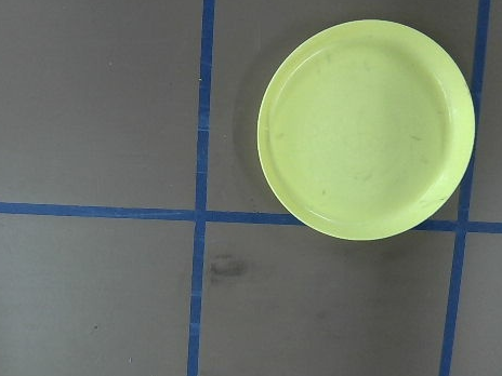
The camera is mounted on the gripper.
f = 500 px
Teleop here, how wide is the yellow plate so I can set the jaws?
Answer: 184 millimeters
